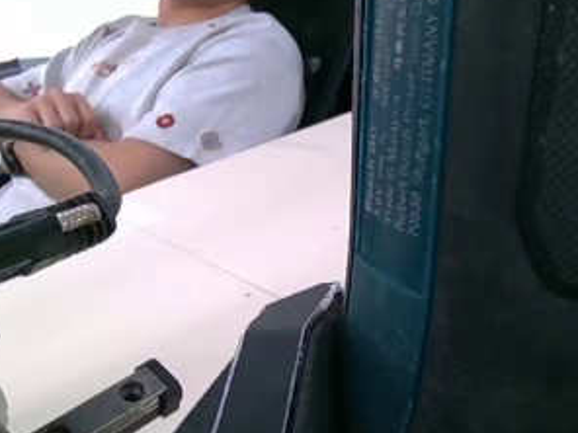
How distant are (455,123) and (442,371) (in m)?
0.022

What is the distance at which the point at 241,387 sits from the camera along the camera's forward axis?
71 millimetres

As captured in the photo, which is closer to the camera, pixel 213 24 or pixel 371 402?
pixel 371 402

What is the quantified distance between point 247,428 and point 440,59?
0.035 metres

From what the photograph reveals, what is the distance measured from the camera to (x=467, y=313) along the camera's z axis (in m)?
0.066

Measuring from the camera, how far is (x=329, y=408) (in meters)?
0.080

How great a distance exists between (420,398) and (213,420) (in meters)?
0.019

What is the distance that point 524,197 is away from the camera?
0.204ft

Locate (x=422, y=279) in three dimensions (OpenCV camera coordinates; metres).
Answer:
(0.012, 0.006, 0.068)

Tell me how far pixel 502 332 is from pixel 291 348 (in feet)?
0.070

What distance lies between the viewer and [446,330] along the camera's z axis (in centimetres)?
6.8

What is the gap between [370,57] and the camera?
0.070 metres

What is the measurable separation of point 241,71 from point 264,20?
9.1cm

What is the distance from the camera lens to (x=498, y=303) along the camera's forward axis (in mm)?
65

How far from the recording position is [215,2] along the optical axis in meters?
1.078

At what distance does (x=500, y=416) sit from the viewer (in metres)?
0.068

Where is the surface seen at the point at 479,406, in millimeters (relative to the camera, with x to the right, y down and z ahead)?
(17, 17, 68)

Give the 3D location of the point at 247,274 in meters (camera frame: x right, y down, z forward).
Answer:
(-0.025, 0.036, 0.491)

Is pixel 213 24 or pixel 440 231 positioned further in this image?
pixel 213 24
